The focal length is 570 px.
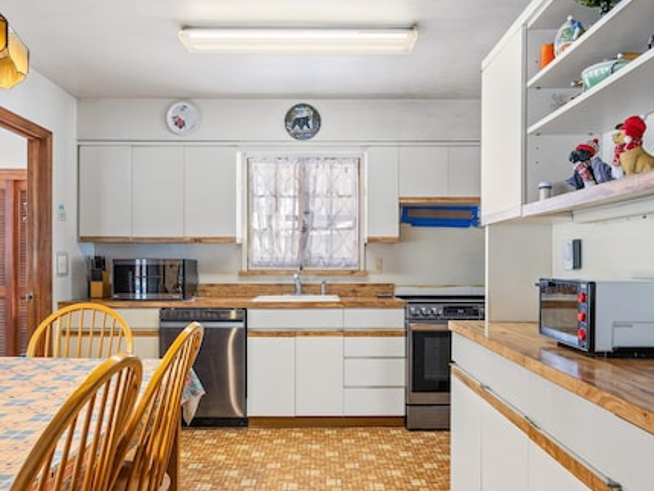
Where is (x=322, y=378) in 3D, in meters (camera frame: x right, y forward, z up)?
(-0.03, 3.83, -0.90)

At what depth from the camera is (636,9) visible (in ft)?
5.41

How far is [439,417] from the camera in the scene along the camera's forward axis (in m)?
3.81

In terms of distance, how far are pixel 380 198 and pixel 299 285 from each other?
89 centimetres

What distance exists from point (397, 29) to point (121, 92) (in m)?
2.16

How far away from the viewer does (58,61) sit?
352cm

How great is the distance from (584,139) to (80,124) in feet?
11.5

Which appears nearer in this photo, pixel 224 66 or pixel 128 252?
pixel 224 66

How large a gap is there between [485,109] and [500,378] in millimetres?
1382

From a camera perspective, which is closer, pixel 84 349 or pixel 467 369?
pixel 467 369

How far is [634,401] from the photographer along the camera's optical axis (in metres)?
1.11

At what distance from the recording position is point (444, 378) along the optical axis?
3.81 m

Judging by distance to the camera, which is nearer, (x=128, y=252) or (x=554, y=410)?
(x=554, y=410)

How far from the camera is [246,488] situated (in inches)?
110

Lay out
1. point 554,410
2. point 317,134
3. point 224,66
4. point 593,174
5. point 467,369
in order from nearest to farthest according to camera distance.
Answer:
1. point 554,410
2. point 593,174
3. point 467,369
4. point 224,66
5. point 317,134

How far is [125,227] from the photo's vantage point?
4.21 metres

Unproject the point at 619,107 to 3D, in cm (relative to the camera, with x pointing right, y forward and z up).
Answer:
(98, 194, 46)

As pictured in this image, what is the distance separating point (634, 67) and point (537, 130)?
0.67 m

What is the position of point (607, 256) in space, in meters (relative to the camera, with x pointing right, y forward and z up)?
(1.08, 2.22, -0.05)

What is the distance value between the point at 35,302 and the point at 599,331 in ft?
11.3

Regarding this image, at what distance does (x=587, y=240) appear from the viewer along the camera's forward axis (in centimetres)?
236

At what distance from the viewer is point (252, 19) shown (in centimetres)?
291

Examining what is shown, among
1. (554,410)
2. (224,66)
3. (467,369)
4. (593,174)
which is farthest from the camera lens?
(224,66)
